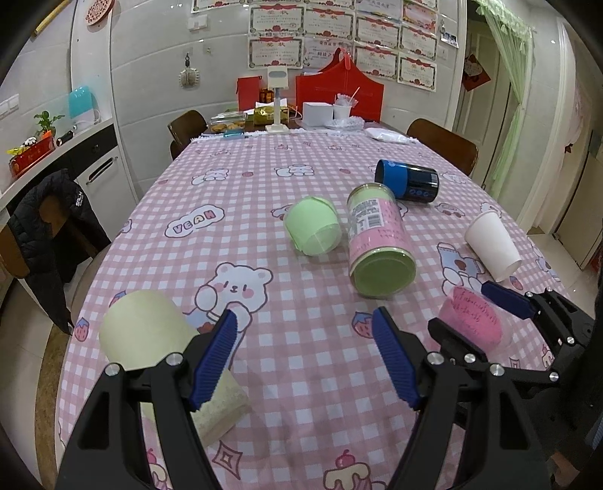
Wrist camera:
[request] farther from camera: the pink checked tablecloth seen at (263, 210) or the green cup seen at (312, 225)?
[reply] Probably the pink checked tablecloth.
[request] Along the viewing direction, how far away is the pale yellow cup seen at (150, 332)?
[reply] Close to 0.118 m.
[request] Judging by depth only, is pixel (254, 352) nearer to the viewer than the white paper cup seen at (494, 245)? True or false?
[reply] True.
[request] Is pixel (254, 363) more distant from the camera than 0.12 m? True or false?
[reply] True.
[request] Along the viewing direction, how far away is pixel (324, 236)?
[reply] Estimated at 0.247 m.
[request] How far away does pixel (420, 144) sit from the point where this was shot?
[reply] Pixel (420, 144) sits about 0.729 m away.
